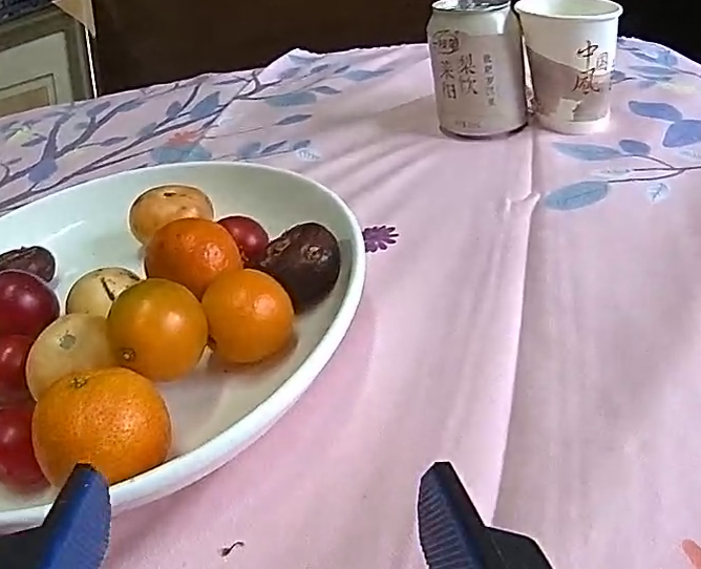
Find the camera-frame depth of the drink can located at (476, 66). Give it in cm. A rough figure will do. Around 40cm.
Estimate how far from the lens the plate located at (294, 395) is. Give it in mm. The plate located at (294, 395) sits about 198mm away.
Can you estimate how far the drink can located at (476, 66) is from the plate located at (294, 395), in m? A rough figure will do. Approximately 0.29m.
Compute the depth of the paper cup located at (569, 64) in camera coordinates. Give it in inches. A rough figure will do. Depth: 15in.
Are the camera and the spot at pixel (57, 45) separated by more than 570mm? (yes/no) Yes
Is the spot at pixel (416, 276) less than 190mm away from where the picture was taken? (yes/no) No
